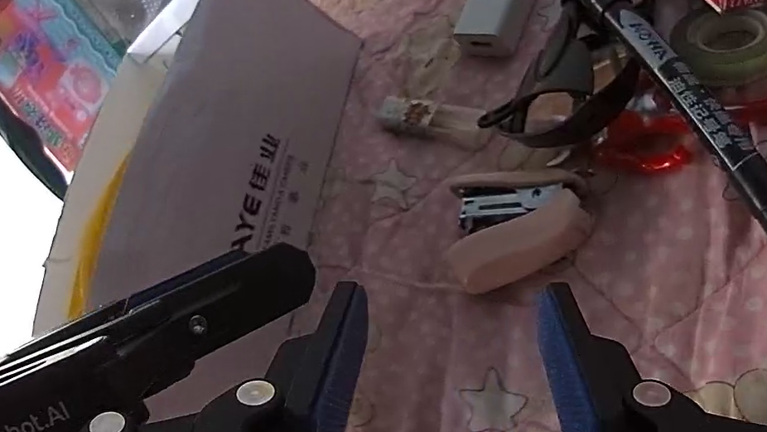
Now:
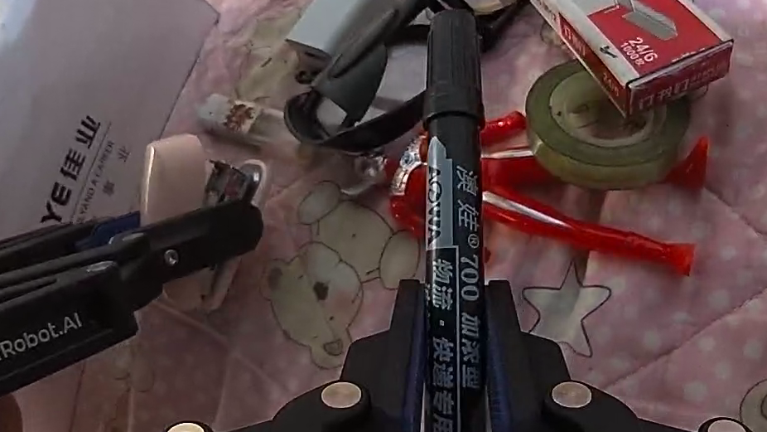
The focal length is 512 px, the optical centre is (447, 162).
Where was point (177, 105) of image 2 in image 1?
[344, 119]
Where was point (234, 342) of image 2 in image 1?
[459, 284]
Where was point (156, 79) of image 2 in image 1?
[321, 98]
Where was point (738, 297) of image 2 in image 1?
out of view
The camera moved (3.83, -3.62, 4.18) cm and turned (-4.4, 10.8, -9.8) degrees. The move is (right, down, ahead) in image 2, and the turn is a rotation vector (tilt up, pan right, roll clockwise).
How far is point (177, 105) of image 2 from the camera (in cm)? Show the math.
Same point in image 1: (344, 119)
Lens distortion: too large to triangulate
Depth by eye ≈ 27.0 cm
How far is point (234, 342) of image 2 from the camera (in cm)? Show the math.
Same point in image 1: (459, 284)
Lens distortion: too large to triangulate
Depth by eye ≈ 17.6 cm
